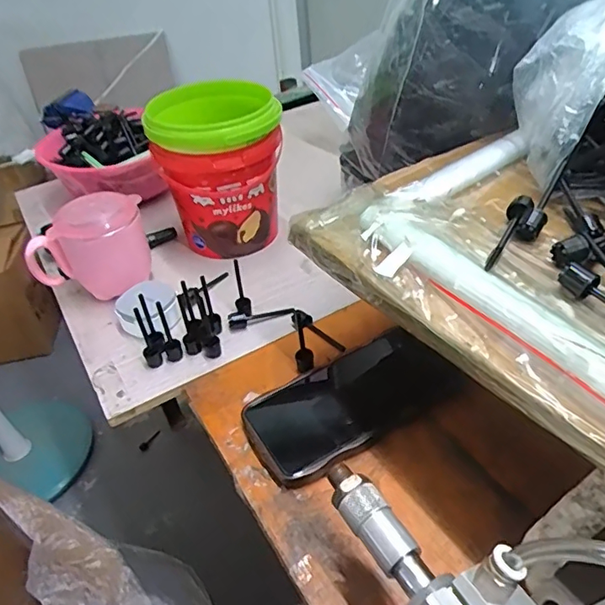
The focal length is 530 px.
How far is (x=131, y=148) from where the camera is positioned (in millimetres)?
648

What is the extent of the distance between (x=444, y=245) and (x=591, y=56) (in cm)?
15.5

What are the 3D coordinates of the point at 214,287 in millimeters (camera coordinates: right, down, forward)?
(-92, -15, 550)

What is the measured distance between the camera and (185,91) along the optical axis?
552mm

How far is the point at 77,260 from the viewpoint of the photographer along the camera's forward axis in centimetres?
51.1

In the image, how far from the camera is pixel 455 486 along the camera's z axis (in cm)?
35.1

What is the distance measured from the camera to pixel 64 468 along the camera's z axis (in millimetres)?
1232

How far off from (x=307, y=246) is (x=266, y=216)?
0.719 feet

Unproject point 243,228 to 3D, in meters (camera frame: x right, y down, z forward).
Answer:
(-0.062, -0.078, 0.558)

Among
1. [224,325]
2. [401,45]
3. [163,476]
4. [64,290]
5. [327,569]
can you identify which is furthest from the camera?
[163,476]

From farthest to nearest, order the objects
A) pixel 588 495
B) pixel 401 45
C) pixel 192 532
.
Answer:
pixel 192 532
pixel 401 45
pixel 588 495

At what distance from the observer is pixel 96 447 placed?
1245 mm

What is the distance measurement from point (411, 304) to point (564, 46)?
0.655 feet

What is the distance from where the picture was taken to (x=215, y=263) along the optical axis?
1.866 ft

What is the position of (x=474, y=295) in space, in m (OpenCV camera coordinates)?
(0.092, -0.004, 0.282)

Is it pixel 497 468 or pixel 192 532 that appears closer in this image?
pixel 497 468

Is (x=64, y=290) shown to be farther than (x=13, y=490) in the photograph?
No

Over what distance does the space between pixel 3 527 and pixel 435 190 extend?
805mm

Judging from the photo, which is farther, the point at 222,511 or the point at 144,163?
the point at 222,511

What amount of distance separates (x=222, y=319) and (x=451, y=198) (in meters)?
0.236

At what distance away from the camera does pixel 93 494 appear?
118.5cm

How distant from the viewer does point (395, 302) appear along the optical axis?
305 mm

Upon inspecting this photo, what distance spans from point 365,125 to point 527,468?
1.093ft
